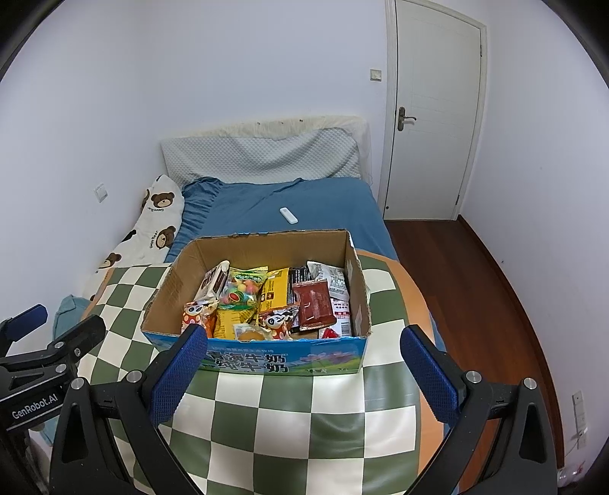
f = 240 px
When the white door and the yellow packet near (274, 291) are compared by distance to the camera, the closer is the yellow packet.
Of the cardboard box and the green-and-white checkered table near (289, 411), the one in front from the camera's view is the green-and-white checkered table.
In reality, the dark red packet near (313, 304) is 5.3 cm wide.
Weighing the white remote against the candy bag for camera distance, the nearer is the candy bag.
